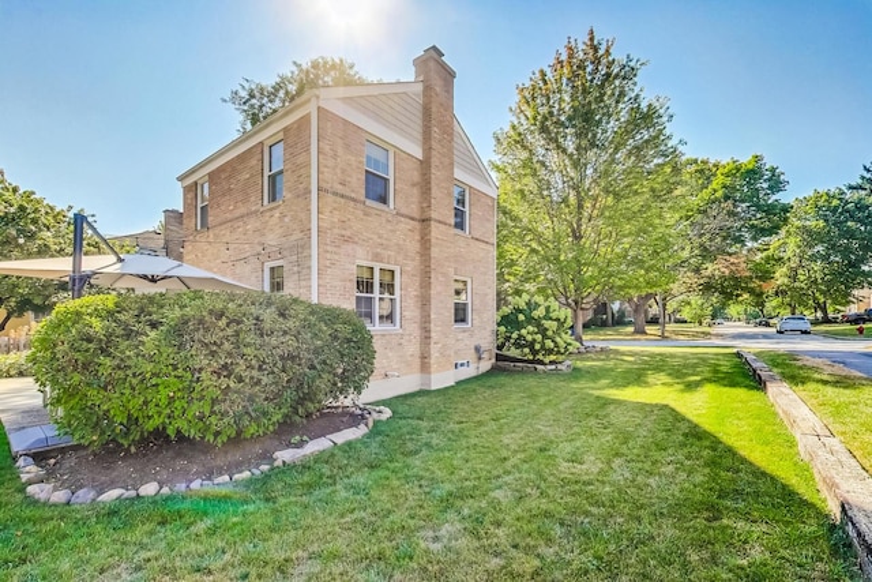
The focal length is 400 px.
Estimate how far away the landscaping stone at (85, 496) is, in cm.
375.9
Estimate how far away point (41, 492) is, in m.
3.84
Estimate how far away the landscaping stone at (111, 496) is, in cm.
377.3
